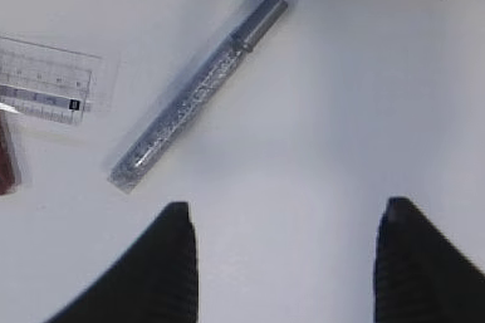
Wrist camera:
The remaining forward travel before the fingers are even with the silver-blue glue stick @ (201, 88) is 189 millimeters.
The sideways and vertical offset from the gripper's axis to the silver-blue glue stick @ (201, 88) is 39 millimeters to the left and 57 millimeters down.
